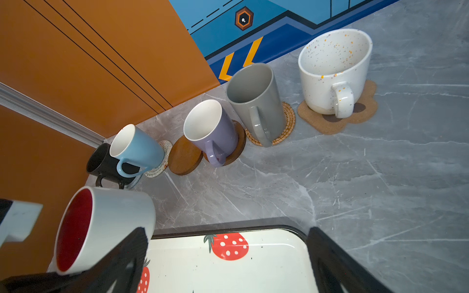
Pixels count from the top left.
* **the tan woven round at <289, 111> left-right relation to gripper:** right
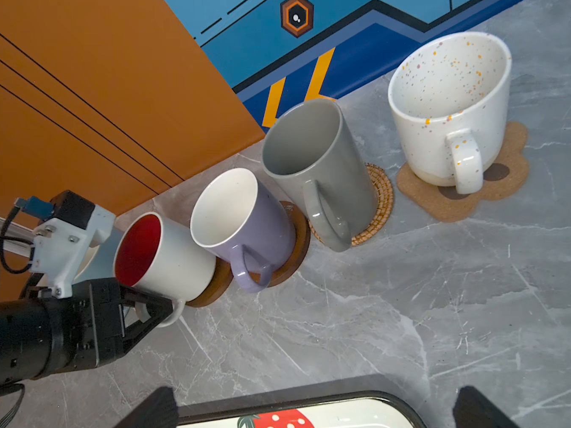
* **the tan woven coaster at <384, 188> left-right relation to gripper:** right
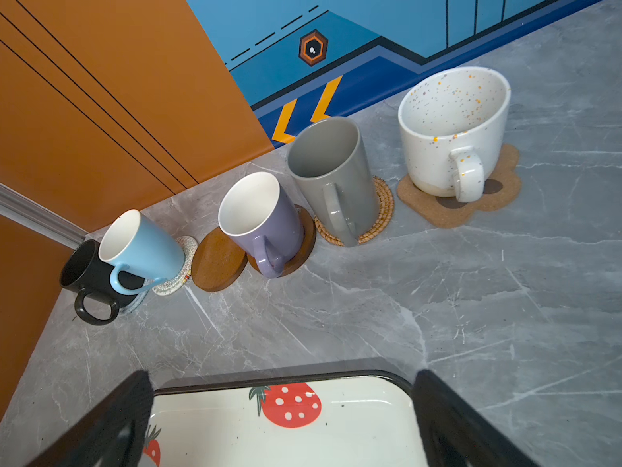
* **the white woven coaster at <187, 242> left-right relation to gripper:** left
